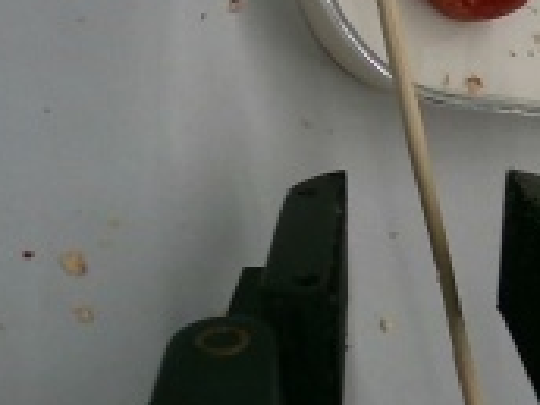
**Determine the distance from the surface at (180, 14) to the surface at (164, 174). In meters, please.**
0.029 m

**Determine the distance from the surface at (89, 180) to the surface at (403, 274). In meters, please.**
0.065 m

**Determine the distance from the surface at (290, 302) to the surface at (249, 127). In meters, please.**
0.065 m

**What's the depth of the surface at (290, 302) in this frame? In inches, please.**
2.7 in

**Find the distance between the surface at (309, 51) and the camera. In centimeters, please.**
13.7 cm

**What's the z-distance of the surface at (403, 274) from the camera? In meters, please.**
0.142 m

